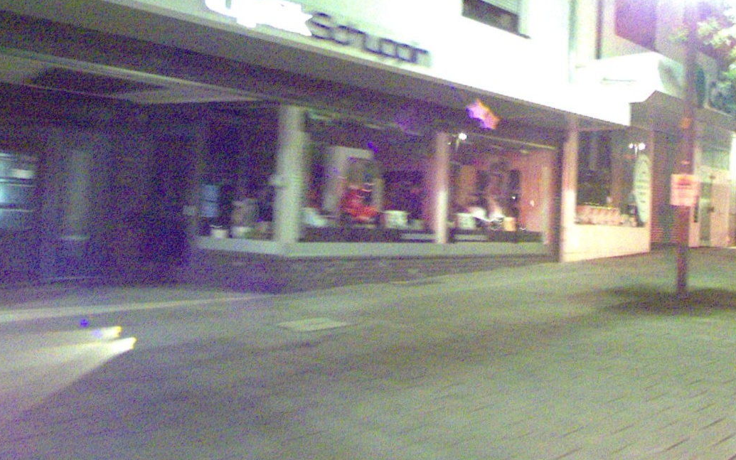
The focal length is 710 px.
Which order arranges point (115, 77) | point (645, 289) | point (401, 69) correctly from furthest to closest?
point (645, 289), point (401, 69), point (115, 77)

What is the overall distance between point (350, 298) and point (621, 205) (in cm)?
1108

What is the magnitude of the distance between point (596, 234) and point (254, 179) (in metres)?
7.71

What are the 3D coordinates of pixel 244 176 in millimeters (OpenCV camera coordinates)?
(-2759, -1141, 15416)

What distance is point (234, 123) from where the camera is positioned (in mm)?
14336

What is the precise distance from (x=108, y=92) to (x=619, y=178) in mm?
12759

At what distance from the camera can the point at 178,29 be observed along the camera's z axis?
7.59 m

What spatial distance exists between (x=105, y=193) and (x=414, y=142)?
28.2 feet

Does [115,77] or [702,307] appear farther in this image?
[702,307]

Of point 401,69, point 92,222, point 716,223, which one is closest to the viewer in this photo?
point 401,69

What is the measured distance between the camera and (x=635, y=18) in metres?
16.1

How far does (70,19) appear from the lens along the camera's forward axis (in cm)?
694

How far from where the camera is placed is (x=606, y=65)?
1426 centimetres

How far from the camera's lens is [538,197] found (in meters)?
14.8

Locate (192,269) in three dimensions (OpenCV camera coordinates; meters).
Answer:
(-2.52, 0.55, 9.93)

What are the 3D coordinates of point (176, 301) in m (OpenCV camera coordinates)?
(-2.25, 0.81, 8.13)

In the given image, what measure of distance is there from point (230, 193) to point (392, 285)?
809 cm

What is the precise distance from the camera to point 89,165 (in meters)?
9.84

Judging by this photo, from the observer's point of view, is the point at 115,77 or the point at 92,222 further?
the point at 92,222

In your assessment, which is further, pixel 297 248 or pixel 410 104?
pixel 410 104

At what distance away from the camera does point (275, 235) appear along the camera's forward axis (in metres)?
9.62

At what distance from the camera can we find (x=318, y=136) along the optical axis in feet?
54.2

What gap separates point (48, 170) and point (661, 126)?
564 inches
